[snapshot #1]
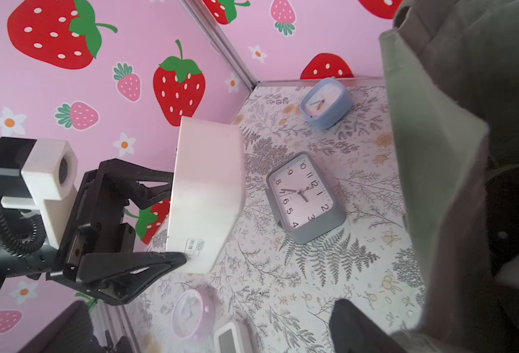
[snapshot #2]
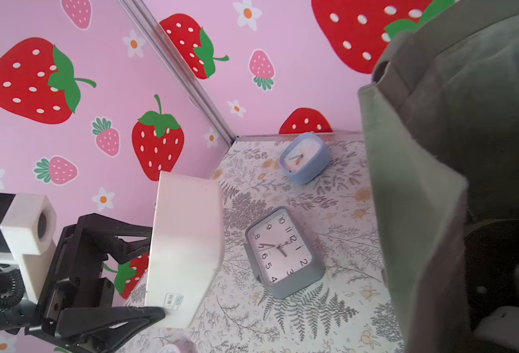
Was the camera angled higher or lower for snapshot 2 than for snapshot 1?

higher

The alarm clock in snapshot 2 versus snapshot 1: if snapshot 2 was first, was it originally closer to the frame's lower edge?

yes

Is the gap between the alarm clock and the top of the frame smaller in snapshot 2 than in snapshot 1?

no

